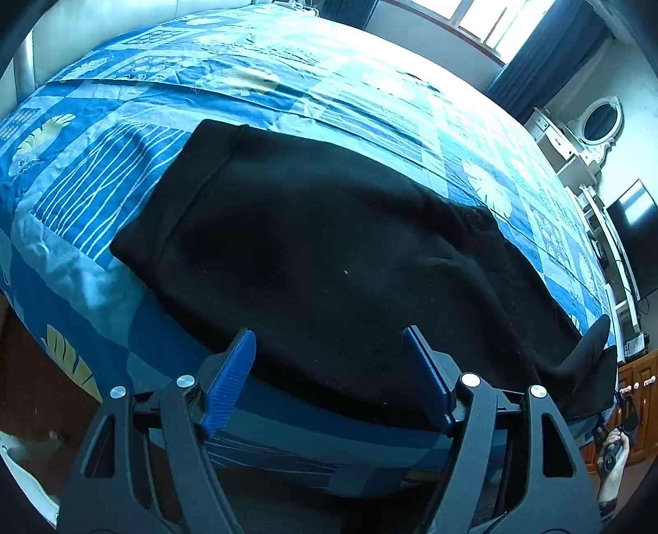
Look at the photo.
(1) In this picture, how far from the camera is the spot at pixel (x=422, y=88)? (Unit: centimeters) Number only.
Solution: 55.4
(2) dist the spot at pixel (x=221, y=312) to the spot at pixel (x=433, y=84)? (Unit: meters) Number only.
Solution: 0.926
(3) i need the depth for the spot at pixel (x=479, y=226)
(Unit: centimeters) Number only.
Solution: 25.0
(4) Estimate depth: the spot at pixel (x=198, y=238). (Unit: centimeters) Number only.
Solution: 13.9
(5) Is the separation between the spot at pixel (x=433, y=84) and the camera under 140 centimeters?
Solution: Yep
